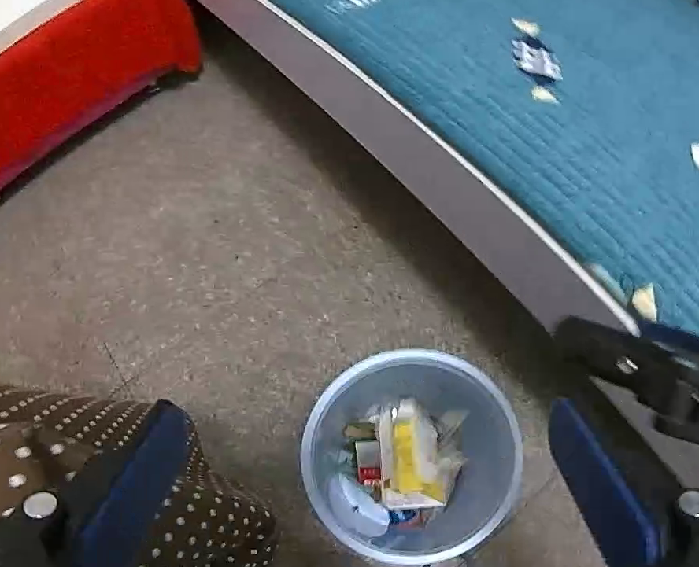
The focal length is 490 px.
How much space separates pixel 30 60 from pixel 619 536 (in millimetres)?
1096

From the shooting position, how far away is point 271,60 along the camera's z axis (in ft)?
2.438

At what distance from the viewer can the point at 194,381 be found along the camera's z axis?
811 millimetres

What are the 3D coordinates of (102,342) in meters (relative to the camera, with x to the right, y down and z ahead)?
(-0.474, 0.115, 0.839)

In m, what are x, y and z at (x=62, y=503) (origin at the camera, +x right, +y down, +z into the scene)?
(-0.052, 0.040, 0.070)

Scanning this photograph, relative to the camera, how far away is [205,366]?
0.823m

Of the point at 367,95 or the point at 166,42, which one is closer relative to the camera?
the point at 367,95

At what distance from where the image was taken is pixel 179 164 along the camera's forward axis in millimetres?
1005

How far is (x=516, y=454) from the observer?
498mm

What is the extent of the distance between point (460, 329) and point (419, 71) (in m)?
0.469

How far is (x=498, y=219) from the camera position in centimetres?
50.4

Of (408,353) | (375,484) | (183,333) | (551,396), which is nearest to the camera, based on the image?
(408,353)

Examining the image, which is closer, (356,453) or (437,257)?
(356,453)

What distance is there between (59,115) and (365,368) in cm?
89.2

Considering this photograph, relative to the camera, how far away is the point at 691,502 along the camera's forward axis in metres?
0.062

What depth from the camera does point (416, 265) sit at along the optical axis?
0.887 m

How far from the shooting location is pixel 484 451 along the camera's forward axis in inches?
24.03

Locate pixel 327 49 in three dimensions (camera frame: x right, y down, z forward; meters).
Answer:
(-0.031, -0.305, 0.580)

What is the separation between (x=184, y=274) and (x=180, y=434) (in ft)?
2.741

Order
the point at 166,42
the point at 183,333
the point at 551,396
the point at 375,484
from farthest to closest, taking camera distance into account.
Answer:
the point at 166,42 → the point at 183,333 → the point at 551,396 → the point at 375,484

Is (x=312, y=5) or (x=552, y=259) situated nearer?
(x=552, y=259)

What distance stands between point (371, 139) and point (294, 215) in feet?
1.128

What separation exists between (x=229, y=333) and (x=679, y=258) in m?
0.712
